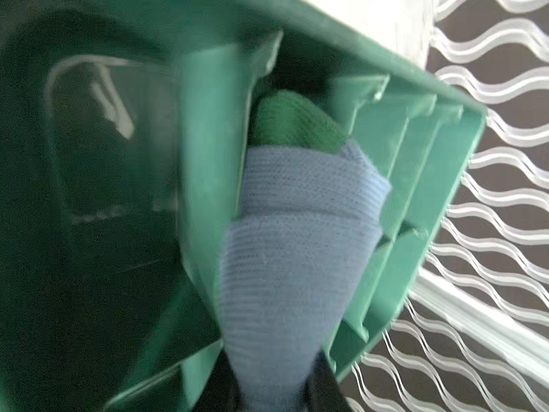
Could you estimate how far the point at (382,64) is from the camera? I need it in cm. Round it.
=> 7
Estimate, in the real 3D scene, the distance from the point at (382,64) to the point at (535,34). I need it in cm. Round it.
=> 30
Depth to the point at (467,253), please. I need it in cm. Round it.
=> 38
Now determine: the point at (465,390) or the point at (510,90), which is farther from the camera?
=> point at (465,390)
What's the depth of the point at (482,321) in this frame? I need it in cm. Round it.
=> 40
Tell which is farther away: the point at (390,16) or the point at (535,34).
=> point at (535,34)
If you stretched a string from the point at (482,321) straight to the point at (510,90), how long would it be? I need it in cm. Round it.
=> 34
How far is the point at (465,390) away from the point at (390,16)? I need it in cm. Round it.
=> 48
